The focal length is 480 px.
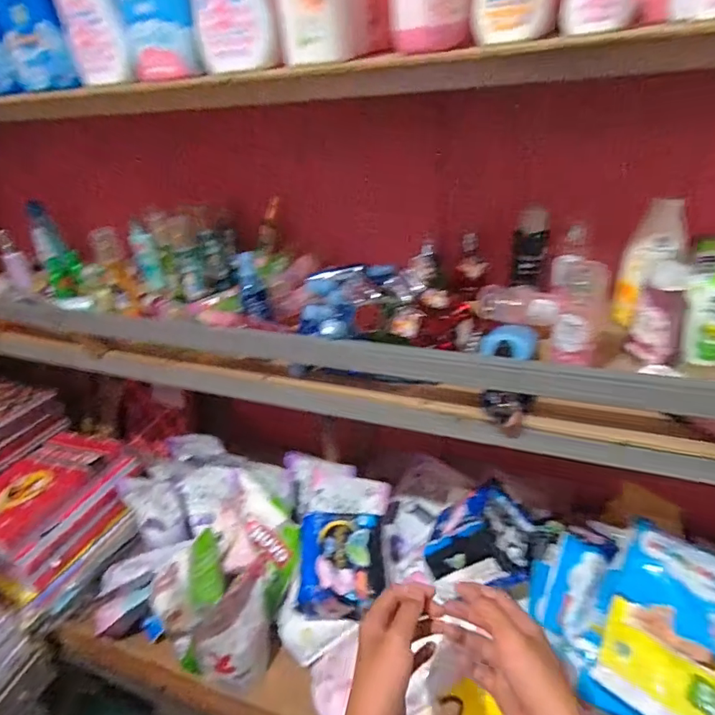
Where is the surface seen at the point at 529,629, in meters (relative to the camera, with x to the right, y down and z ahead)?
(0.148, 0.234, 0.449)

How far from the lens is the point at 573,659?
59.1 cm

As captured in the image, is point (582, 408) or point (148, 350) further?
point (148, 350)

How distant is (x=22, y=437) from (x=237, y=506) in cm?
46.1

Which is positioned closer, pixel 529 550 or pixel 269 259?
pixel 529 550

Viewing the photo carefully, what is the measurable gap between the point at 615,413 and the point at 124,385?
0.965 metres

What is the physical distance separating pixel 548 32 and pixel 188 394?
90.9 centimetres

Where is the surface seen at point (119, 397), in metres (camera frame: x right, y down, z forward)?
(-0.540, 0.086, 1.086)

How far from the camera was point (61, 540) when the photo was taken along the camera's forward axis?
82.5 cm

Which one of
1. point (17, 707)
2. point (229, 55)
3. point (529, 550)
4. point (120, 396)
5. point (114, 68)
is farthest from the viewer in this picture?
point (120, 396)

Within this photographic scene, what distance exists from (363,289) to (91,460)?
62.7 centimetres

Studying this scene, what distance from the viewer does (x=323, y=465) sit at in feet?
2.768

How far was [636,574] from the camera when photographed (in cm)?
63.4

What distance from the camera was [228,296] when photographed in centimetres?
75.8

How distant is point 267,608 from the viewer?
76.1 cm

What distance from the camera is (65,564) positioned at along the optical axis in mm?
824

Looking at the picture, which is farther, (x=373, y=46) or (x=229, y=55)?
(x=373, y=46)

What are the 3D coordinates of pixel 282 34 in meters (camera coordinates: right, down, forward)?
(-0.081, -0.349, 0.491)

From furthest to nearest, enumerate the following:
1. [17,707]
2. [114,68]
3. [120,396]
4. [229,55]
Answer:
[120,396] → [17,707] → [114,68] → [229,55]

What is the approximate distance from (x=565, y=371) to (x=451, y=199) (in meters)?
0.397

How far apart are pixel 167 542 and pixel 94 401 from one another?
386mm

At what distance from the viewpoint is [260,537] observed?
0.784 m

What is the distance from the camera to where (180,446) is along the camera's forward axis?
0.986 m
